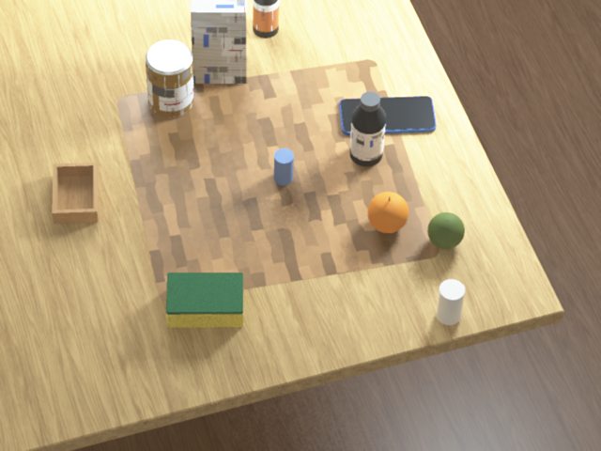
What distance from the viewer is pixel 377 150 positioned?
118.46 inches

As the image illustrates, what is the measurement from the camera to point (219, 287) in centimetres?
283.3

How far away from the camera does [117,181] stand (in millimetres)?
3004

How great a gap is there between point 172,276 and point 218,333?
0.354 ft

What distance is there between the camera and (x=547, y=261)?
368.5cm

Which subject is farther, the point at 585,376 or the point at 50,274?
the point at 585,376

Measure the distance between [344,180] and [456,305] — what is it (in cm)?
31.9

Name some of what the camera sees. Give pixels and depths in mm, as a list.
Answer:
- tray (75,193): 2984 mm

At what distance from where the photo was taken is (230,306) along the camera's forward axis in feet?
9.229

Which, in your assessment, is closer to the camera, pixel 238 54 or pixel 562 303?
pixel 238 54

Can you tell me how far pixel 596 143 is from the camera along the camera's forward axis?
12.701 ft

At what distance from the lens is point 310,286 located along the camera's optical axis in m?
2.889

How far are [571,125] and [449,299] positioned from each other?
3.902ft

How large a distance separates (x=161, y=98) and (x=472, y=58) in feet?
3.705

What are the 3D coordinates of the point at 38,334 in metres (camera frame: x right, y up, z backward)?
(-0.384, -0.161, -2.823)

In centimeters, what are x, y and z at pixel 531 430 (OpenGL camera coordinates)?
(41.4, -36.8, -345.2)

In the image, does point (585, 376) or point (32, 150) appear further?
point (585, 376)

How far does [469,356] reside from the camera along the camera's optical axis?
3547mm
